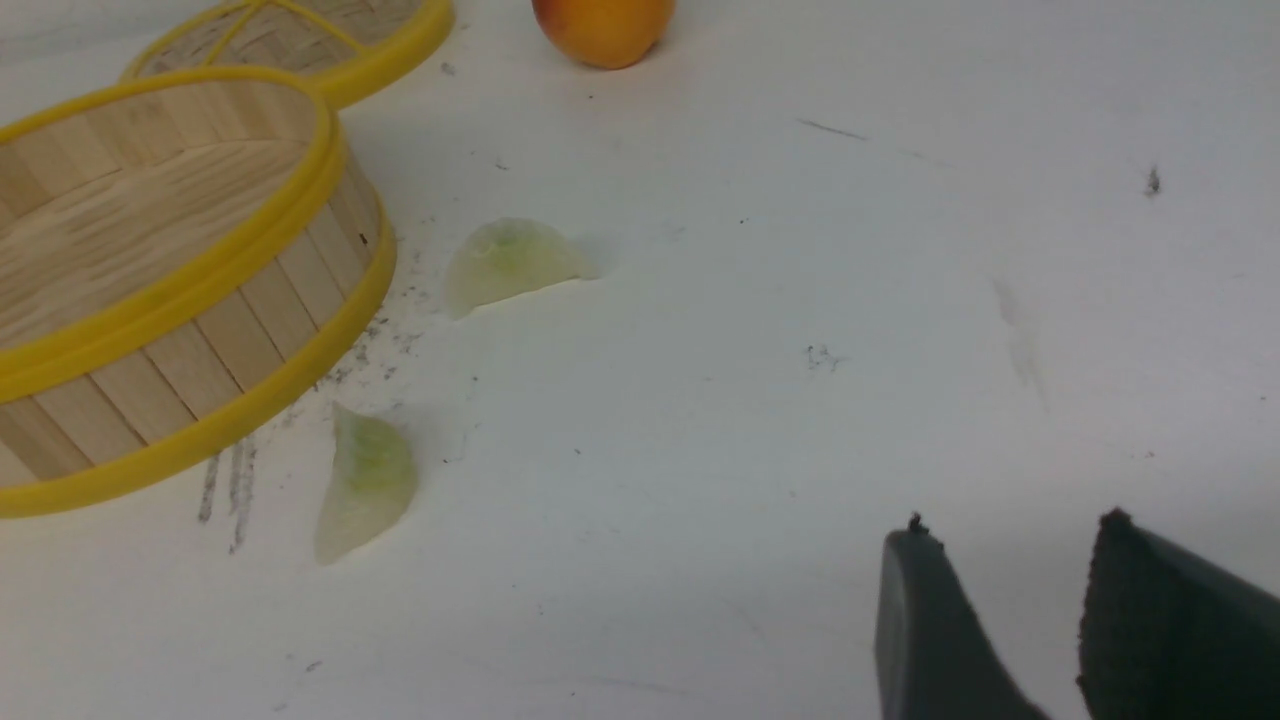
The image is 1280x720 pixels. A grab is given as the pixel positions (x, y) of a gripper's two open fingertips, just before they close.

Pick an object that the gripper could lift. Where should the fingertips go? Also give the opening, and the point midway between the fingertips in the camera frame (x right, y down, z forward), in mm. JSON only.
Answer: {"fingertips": [[310, 480], [442, 457]], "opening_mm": 47, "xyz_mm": [-97, 32, 312]}

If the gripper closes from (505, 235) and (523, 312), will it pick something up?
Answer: Yes

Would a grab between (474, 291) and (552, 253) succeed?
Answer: No

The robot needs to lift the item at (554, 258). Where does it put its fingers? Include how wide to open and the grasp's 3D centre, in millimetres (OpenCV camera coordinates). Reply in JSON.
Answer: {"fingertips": [[492, 321], [558, 222]], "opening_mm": 67, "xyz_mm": [-55, -45, 378]}

